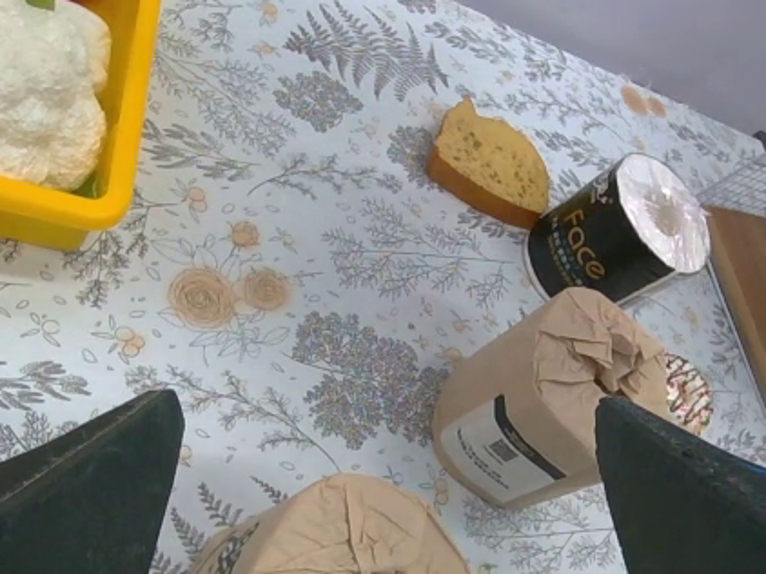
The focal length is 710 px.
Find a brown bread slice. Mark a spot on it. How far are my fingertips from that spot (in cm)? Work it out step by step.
Where the fingertips would meet: at (385, 412), depth ~ 14.9 cm
Brown bread slice: at (491, 162), depth ~ 56.8 cm
Forward = object depth - fingertip depth = 56.8 - 14.9 = 41.9 cm
Right of the fingertips ~ 8.0 cm
Down from the fingertips ~ -14.8 cm
Distance = sqrt(forward**2 + right**2 + down**2) = sqrt(41.9**2 + 8.0**2 + (-14.8)**2) = 45.2 cm
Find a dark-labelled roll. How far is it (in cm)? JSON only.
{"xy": [616, 229], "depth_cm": 50.3}
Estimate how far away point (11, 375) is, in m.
0.347
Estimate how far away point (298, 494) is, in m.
0.284
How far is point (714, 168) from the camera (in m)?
0.822
